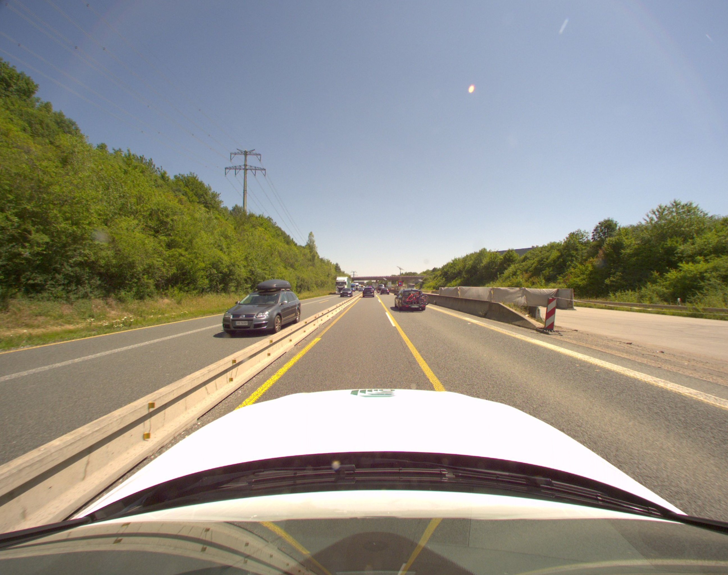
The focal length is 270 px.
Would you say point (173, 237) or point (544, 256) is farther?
point (544, 256)

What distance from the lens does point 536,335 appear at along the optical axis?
8.32 m

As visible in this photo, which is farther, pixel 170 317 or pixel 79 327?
pixel 170 317

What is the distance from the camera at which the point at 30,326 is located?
958 centimetres

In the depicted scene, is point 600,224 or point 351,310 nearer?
point 351,310

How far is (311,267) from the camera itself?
72828 millimetres

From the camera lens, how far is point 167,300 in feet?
55.5

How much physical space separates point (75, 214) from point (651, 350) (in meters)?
21.0

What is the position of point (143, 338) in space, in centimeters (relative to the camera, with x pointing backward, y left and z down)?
(-863, 716, 163)

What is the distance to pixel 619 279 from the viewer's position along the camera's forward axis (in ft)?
104

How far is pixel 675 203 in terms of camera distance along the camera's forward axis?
97.2 ft

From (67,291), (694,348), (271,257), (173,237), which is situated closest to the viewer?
(694,348)

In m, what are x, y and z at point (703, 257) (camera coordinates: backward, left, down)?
(-24.77, -30.43, -2.51)

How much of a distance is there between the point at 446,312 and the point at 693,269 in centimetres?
2415

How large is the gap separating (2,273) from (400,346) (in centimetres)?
1418

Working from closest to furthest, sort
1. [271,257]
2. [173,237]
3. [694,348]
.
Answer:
[694,348] → [173,237] → [271,257]

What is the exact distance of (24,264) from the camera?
10.5 metres

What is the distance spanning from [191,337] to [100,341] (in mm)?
2404

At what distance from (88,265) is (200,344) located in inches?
412

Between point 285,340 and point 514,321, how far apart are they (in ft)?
29.4

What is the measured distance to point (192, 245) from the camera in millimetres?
19640

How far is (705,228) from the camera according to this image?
27777mm

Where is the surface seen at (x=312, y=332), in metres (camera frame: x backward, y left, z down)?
(-9.26, 1.92, 1.57)
